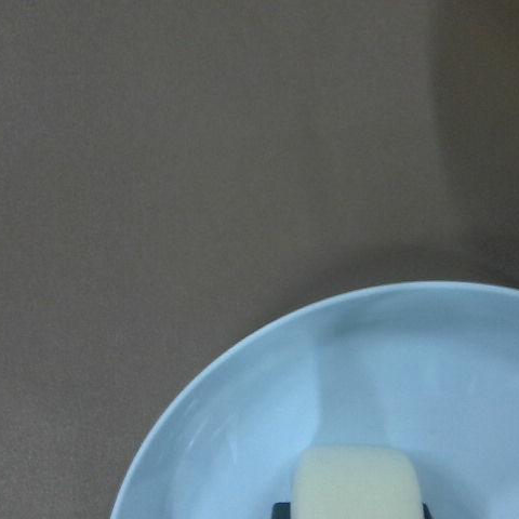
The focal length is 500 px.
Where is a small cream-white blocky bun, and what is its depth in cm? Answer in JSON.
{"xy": [358, 484], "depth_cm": 13.2}
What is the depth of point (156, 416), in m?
0.158
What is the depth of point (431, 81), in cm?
14.8
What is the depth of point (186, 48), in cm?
14.8
